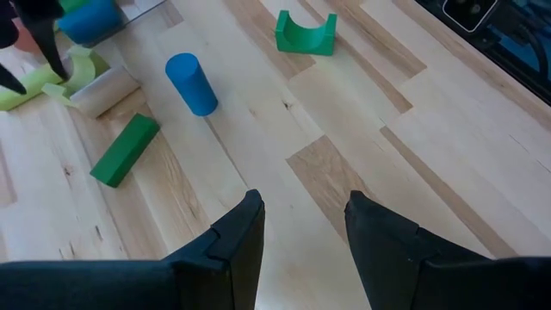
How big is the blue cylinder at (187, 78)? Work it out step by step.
True size ~ 6.4 cm
Edges: (176, 55), (206, 115)
Apparent size = sqrt((206 - 176)**2 + (115 - 55)**2) = 67 px
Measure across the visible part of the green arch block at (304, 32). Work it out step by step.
True size ~ 6.0 cm
Edges: (275, 30), (335, 35)
Apparent size = sqrt((335 - 275)**2 + (35 - 30)**2) = 60 px
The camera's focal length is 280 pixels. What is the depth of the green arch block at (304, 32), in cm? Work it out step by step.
Depth = focal length * true size / apparent size = 280 * 6.0 / 60 = 28.0 cm
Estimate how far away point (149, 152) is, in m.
0.279
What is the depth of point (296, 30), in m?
0.299
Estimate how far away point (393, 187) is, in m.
0.243
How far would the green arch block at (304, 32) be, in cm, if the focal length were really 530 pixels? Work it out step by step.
Depth = focal length * true size / apparent size = 530 * 6.0 / 60 = 53.0 cm
